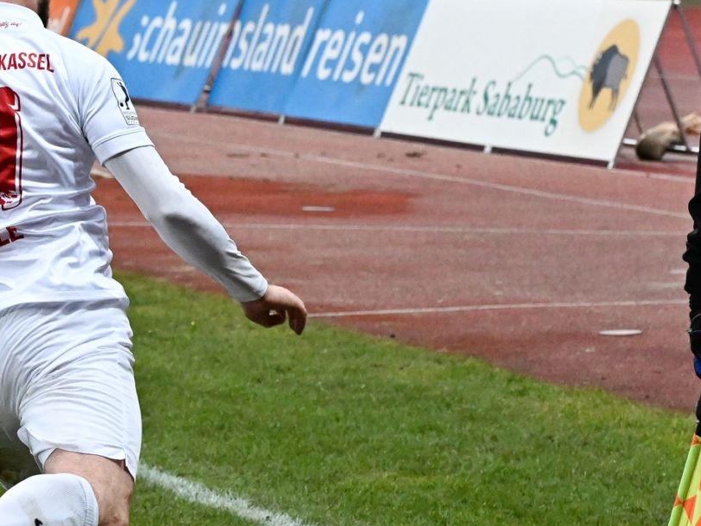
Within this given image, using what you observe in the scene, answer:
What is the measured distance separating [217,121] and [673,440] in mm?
14223

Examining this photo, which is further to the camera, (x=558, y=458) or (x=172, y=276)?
(x=172, y=276)

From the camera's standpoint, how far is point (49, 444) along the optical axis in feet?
13.9

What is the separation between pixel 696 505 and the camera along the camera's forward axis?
4407 mm

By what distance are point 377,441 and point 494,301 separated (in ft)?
11.9

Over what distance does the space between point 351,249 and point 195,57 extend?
33.2 ft

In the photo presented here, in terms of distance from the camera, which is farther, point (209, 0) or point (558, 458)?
point (209, 0)

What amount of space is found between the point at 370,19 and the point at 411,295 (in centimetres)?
952

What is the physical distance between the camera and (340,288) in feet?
39.6

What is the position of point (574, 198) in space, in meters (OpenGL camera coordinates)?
(1.77, 0.51, -16.17)

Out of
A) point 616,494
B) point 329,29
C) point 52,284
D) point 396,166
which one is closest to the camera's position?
point 52,284

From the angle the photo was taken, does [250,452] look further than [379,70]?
No

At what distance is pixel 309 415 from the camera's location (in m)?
8.50

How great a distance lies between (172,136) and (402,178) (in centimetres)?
391

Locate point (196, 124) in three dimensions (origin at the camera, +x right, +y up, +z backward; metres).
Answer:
(-1.65, 1.48, -21.73)

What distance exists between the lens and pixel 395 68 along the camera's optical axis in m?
20.7

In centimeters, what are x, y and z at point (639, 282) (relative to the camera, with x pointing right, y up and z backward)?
(174, -12, -1235)

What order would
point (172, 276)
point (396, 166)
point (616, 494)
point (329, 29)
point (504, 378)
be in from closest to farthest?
1. point (616, 494)
2. point (504, 378)
3. point (172, 276)
4. point (396, 166)
5. point (329, 29)

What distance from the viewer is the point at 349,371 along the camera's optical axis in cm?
949

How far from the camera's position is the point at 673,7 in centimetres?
1824

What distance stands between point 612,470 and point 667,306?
3934 millimetres

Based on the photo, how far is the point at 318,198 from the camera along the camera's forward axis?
16159 millimetres

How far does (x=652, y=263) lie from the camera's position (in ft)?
42.9
